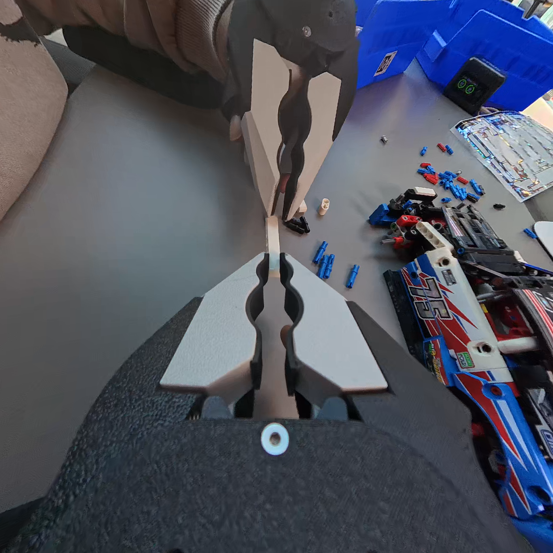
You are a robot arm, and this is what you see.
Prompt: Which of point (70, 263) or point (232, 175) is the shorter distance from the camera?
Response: point (70, 263)

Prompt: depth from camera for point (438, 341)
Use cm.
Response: 17.2 centimetres

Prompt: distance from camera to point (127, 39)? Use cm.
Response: 23.6 centimetres

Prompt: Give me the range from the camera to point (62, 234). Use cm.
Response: 15.8 centimetres

